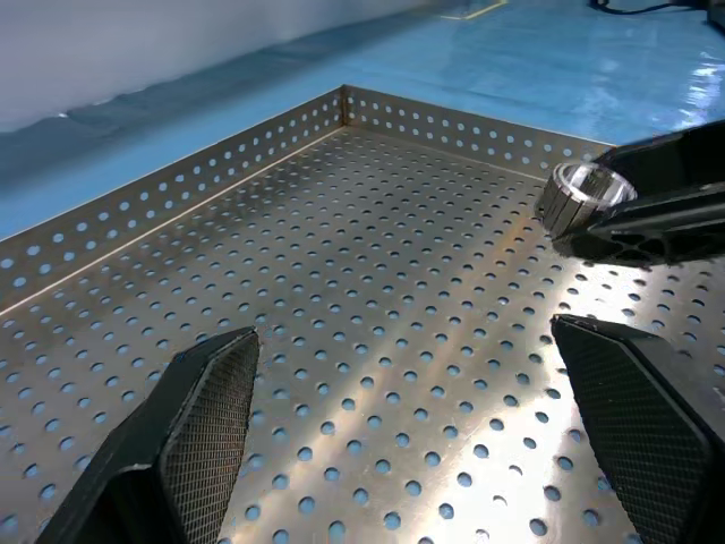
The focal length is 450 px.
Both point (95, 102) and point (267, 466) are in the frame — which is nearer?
point (267, 466)

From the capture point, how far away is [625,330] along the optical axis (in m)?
0.083

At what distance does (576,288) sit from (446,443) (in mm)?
132

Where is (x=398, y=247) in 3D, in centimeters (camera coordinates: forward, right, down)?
(30.6, 2.5, -1.9)

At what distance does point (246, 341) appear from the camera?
0.096 metres

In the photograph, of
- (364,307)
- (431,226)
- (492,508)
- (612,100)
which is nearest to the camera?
(492,508)

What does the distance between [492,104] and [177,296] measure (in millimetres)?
422

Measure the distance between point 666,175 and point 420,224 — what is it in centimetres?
17.9

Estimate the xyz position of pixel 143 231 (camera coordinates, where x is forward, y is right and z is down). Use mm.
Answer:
(327, -160, -32)

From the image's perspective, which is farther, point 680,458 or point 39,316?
point 39,316

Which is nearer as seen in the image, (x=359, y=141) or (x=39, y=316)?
(x=39, y=316)

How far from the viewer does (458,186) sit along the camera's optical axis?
0.366 metres

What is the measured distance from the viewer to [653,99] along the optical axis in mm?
518

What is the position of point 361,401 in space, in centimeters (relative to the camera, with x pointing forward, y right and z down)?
(21.6, 0.0, 6.1)

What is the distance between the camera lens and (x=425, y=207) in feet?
1.133

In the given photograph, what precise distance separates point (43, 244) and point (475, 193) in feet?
0.995

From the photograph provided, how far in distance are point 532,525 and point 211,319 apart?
191mm

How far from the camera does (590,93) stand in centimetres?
53.7

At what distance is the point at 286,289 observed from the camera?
10.94 inches

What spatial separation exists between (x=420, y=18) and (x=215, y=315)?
2.677 feet

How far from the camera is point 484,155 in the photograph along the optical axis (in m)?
0.392

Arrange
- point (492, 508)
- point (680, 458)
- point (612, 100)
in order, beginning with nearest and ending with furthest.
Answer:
point (680, 458), point (492, 508), point (612, 100)

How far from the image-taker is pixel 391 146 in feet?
1.398
